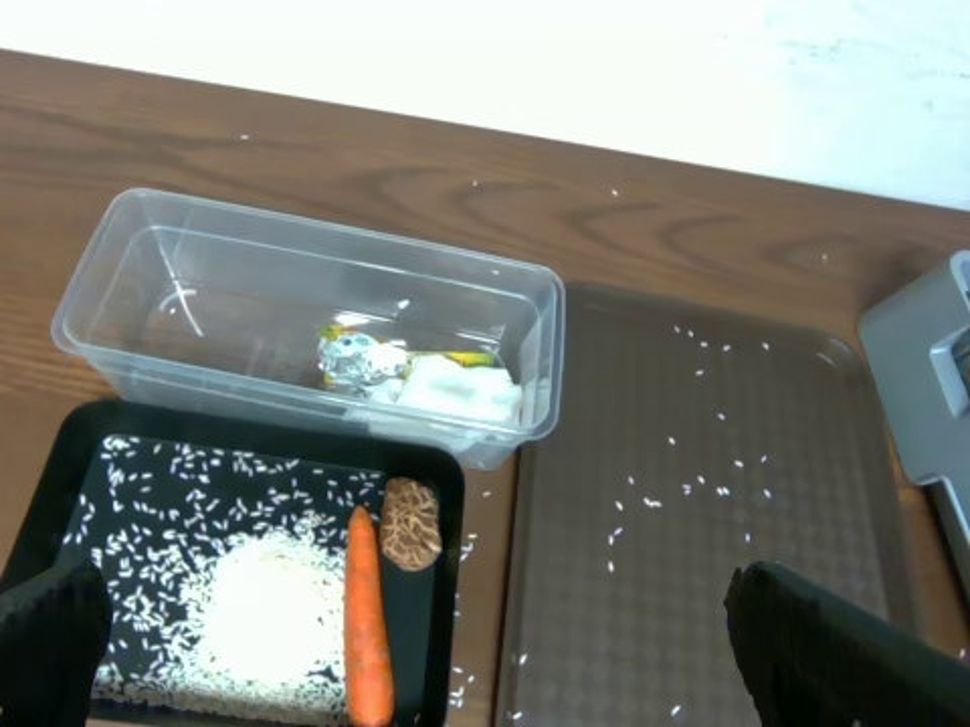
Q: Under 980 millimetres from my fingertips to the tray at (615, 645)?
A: Yes
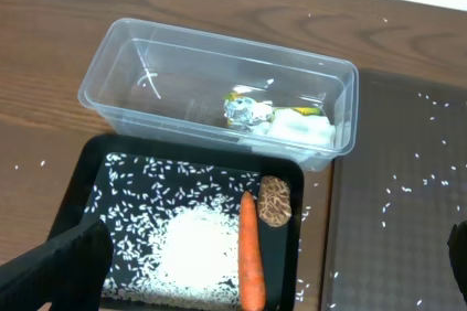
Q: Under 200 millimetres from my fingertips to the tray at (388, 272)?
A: No
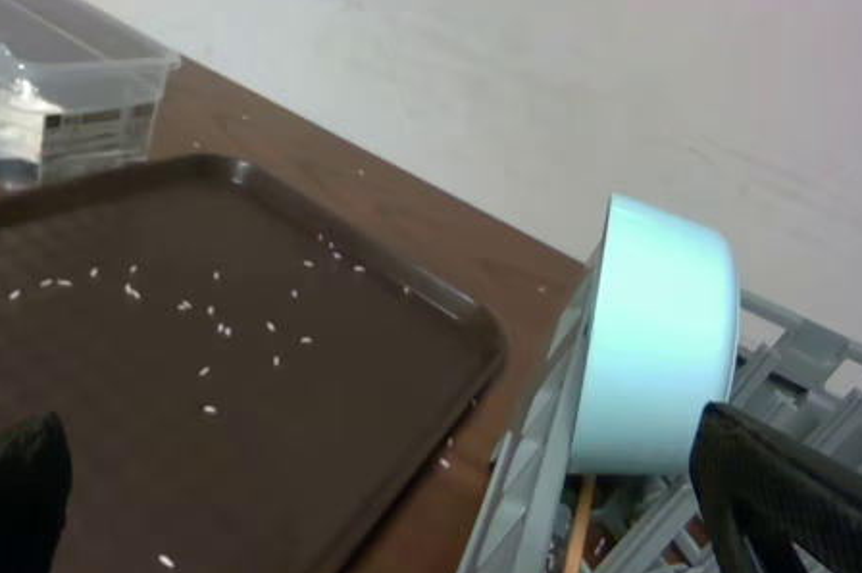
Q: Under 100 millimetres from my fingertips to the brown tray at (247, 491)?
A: No
